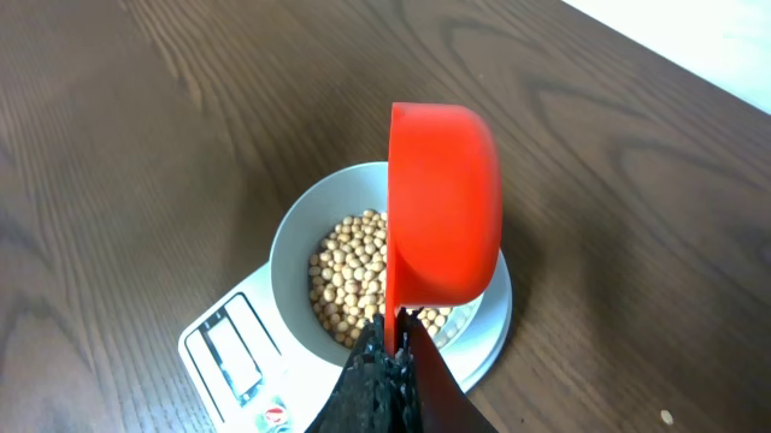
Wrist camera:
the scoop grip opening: 2.7 cm.
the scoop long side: 5.3 cm.
